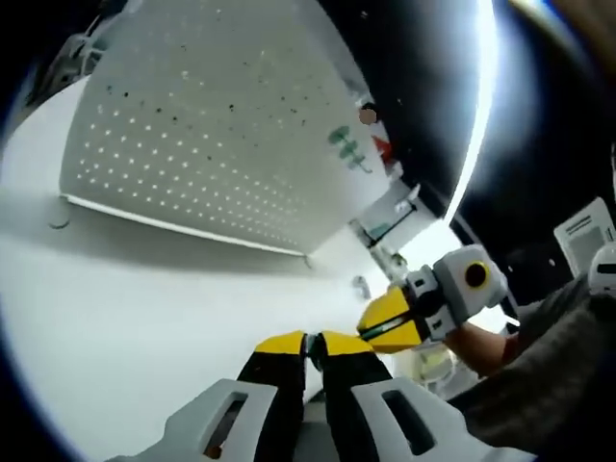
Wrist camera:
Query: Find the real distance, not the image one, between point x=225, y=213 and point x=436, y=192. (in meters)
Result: 4.987 m
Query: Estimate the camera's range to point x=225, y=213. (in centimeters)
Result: 35.6 cm
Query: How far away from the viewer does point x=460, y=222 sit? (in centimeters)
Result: 390.7 cm
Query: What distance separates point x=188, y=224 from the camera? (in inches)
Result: 12.7 in
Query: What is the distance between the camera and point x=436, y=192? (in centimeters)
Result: 412.0 cm
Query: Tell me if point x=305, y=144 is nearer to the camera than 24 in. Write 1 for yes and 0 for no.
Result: 1
